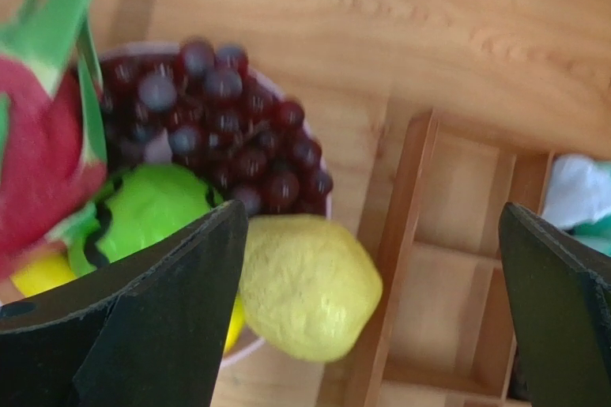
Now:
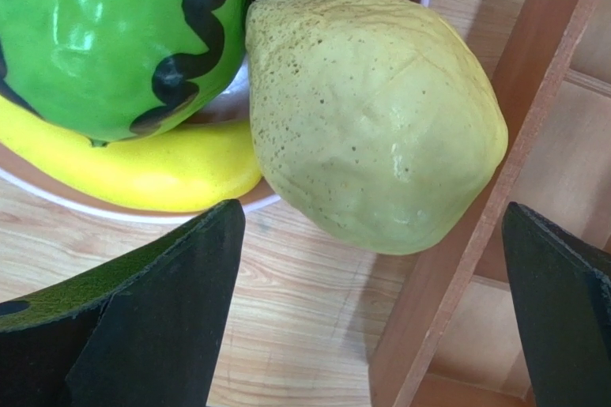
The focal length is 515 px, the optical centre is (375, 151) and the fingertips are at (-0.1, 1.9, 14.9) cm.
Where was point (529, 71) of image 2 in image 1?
[394, 247]
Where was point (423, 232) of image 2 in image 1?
[341, 339]
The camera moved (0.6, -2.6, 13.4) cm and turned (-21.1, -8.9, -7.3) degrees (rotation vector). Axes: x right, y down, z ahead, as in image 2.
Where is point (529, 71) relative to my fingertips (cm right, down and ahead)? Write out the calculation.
In image 1: (394, 247)
Lens distortion: small
Corrected for the turn = (394, 247) rotated by (21.1, 8.9, 7.3) degrees = (476, 62)
Disparity in x = 476 - 529 = -53 px
Pixels from centre = 476 - 375 = 101 px
Depth = (focal length · move right - pixels from centre · move ahead) / disparity = (515 · 0.6 - 101 · 13.4) / (-53) = (309 - 1353.4) / (-53) = -1044.4 / (-53) = 19.7 cm
Right of the camera = (x - centre x) · depth / focal length = (529 - 375) · 19.7 / 515 = 5.9 cm
Down from the camera = (y - centre y) · depth / focal length = (71 - 151) · 19.7 / 515 = -3.1 cm
Offset = (right, down, depth) - fingertips = (5.9, -3.1, 19.7) - (-0.1, 1.9, 14.9) = (6.0, -5.0, 4.8) cm
Between the fingers? no
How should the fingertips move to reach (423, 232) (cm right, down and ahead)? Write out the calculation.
In image 1: (341, 339)
Lens distortion: small
Corrected for the turn = (341, 339) rotated by (21.1, 8.9, 7.3) degrees = (411, 141)
Disparity in y = 141 - 232 = -91 px
Pixels from centre = 141 - 151 = -10 px
Depth = (focal length · move down - pixels from centre · move ahead) / disparity = (515 · (-2.6) - (-10) · 13.4) / (-91) = (-1339 - (-134)) / (-91) = -1205 / (-91) = 13.2 cm
Right of the camera = (x - centre x) · depth / focal length = (423 - 375) · 13.2 / 515 = 1.2 cm
Down from the camera = (y - centre y) · depth / focal length = (232 - 151) · 13.2 / 515 = 2.1 cm
Offset = (right, down, depth) - fingertips = (1.2, 2.1, 13.2) - (-0.1, 1.9, 14.9) = (1.3, 0.2, -1.7) cm
Between the fingers? maybe
